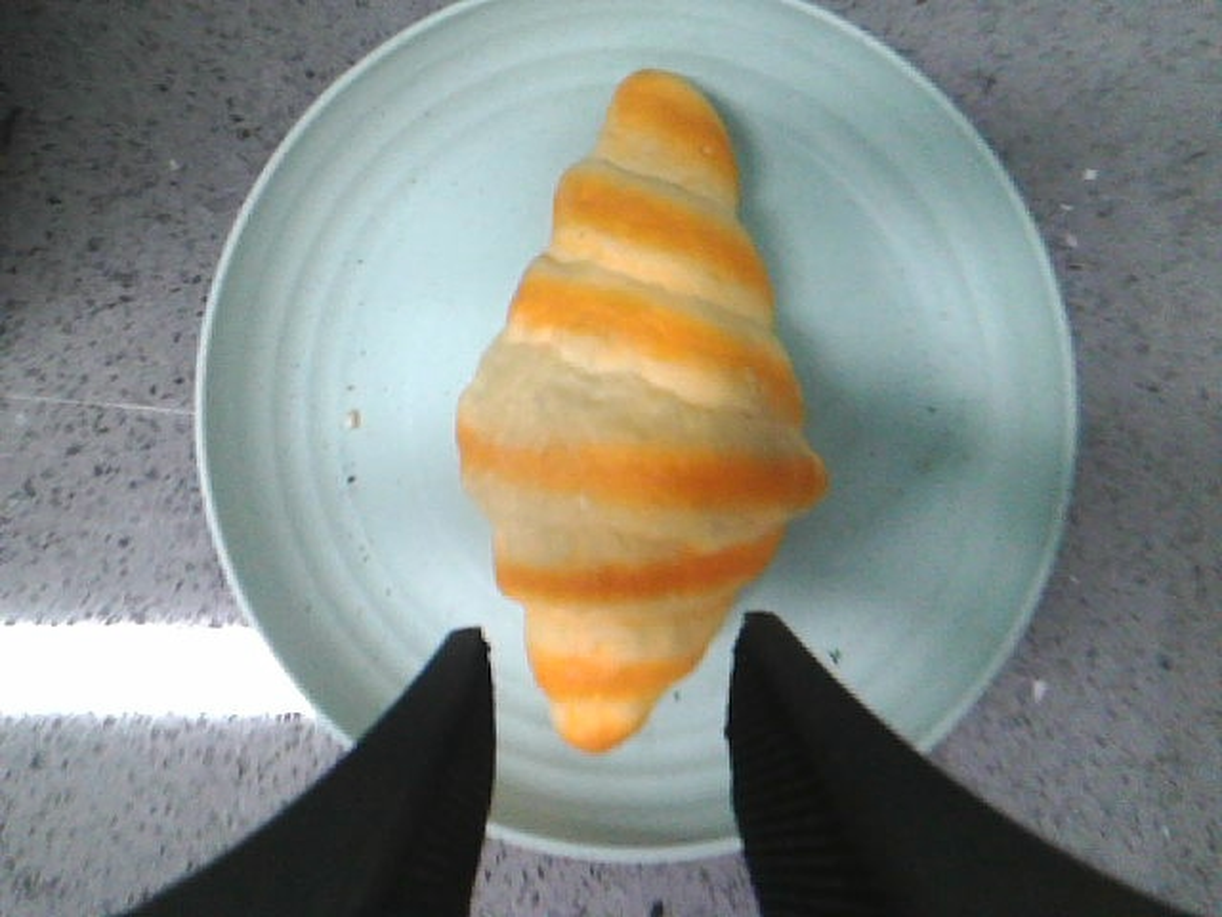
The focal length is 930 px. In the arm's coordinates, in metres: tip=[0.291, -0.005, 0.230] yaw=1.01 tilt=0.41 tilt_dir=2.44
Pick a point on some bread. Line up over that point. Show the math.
Bread: at (638, 459)
Spot straight below the gripper: (596, 606)
Gap right in the picture ≈ 0.009 m
Gap up in the picture ≈ 0.031 m
Picture right, in the arm's axes = (cos(yaw), sin(yaw)) = (cos(1.01), sin(1.01)) = (0.532, 0.847)
Picture up, in the arm's axes = (-sin(yaw), cos(yaw)) = (-0.847, 0.532)
Move = gap right × picture right + gap up × picture up = 0.009 × (0.532, 0.847) + 0.031 × (-0.847, 0.532) = (-0.021, 0.024) m
Target = tip + move = (0.291, -0.005) + (-0.021, 0.024) = (0.270, 0.019) m
Length of the move = √((-0.021)² + 0.024²) = 0.032 m
Lined up already (within 0.02 m)? 0.032 ≥ 0.02, so no
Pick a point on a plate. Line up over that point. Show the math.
Plate: at (392, 224)
Spot straight below the gripper: (596, 606)
Gap right in the picture ≈ -0.047 m
Gap up in the picture ≈ 0.092 m
Picture right, in the arm's axes = (cos(yaw), sin(yaw)) = (cos(1.01), sin(1.01)) = (0.532, 0.847)
Picture up, in the arm's axes = (-sin(yaw), cos(yaw)) = (-0.847, 0.532)
Move = gap right × picture right + gap up × picture up = -0.047 × (0.532, 0.847) + 0.092 × (-0.847, 0.532) = (-0.103, 0.009) m
Target = tip + move = (0.291, -0.005) + (-0.103, 0.009) = (0.188, 0.004) m
Length of the move = √((-0.103)² + 0.009²) = 0.103 m
Lined up already (within 0.02 m)? 0.103 ≥ 0.02, so no
